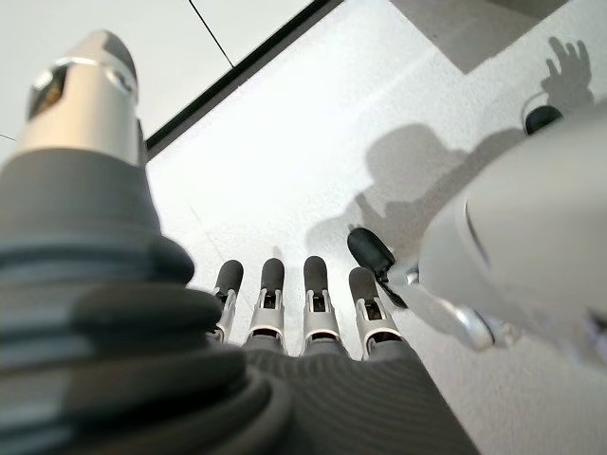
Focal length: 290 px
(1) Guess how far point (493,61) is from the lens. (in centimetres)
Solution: Around 65.2 centimetres.
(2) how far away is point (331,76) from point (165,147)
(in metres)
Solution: Roughly 0.451 metres in a straight line.
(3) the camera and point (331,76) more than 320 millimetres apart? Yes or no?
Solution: yes
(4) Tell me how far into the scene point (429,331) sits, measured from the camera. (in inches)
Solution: Roughly 25.2 inches from the viewpoint.
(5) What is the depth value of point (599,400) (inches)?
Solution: It's roughly 23.0 inches from the lens.
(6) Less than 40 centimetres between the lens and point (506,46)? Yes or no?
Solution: no
